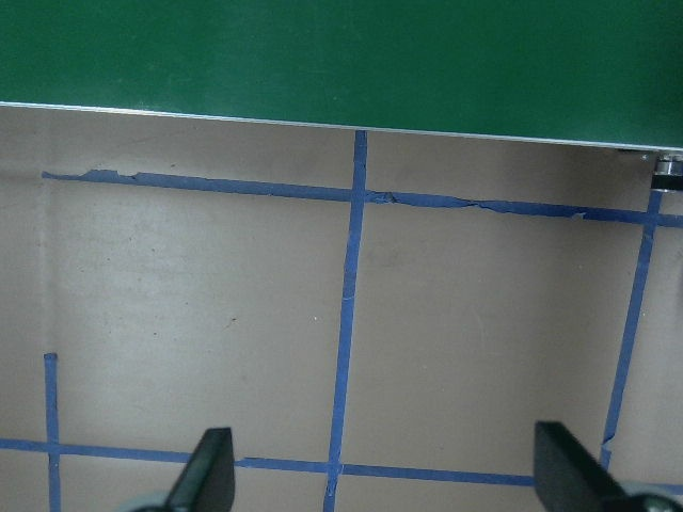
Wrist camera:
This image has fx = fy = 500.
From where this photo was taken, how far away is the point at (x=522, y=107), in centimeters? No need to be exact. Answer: About 31 cm
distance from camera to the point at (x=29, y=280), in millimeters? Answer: About 408 mm
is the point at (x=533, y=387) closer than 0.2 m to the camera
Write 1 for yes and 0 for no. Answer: 0
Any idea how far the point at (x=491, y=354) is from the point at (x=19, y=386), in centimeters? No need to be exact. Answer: About 40 cm
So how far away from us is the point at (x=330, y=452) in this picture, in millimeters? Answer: About 437 mm
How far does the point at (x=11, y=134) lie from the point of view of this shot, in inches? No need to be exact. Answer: About 15 in
